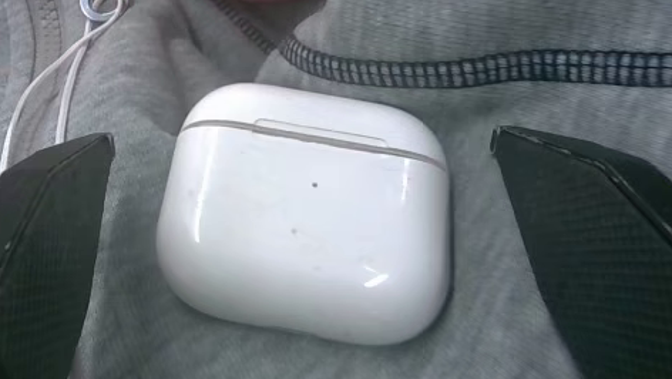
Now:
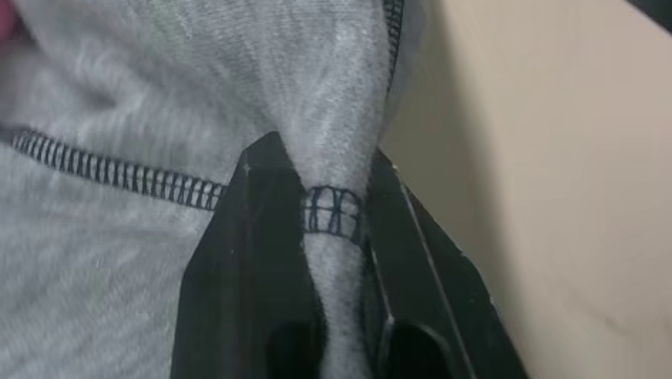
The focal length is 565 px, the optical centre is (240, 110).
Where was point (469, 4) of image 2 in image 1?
out of view
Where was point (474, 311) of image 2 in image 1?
on the gripper
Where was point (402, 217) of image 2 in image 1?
on the gripper
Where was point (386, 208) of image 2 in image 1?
on the gripper
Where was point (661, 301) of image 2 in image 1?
out of view
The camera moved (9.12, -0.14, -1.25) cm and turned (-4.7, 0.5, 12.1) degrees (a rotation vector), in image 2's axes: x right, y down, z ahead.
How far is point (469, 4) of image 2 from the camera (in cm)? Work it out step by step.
Same point in image 1: out of view, so can't triangulate
Estimated depth ≈ 15.3 cm
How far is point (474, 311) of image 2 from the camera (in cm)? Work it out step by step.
Same point in image 1: it moves with the camera, so can't triangulate
Estimated depth ≈ 5.9 cm
